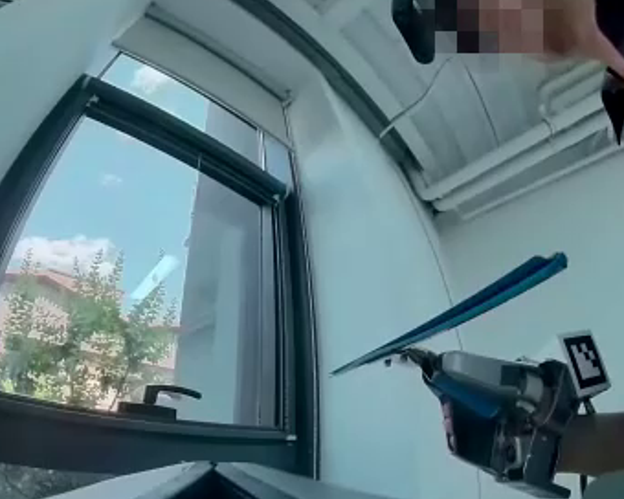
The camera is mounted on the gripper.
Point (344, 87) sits 60.8 in from the camera.
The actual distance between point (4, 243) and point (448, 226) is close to 100.7 in.
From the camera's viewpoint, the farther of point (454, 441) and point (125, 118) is point (125, 118).
